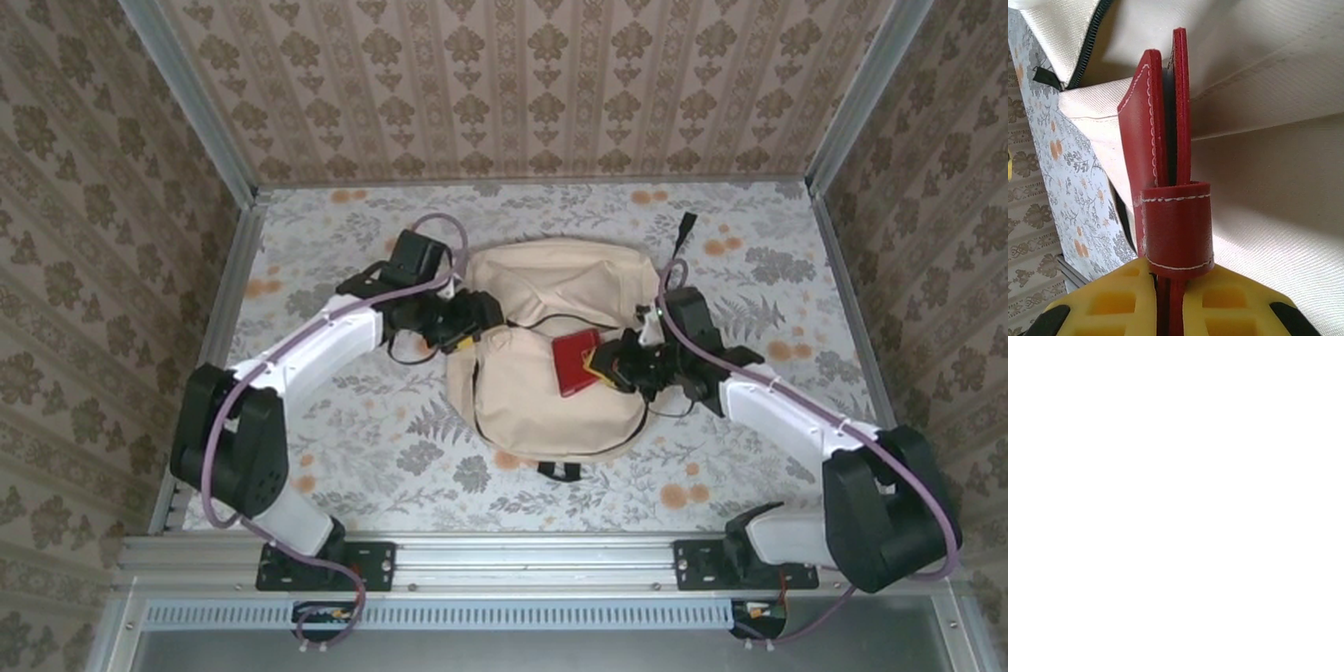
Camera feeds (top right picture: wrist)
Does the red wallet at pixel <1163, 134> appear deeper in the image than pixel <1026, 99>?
no
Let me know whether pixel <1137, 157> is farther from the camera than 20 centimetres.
no
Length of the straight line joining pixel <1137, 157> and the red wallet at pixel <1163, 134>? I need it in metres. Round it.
~0.02 metres
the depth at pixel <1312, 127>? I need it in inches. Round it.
~4 inches
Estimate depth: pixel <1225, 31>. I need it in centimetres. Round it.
~9 centimetres
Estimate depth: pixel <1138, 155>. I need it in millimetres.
~90 millimetres
